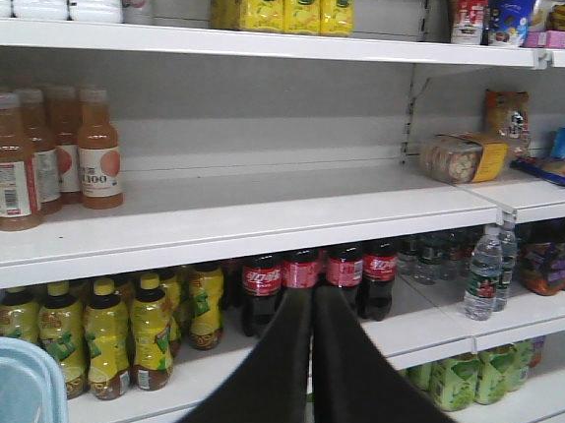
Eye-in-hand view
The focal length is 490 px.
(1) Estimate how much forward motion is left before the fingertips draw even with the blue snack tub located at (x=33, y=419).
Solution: 0.163 m.
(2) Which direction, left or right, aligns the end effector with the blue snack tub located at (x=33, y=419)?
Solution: Left.
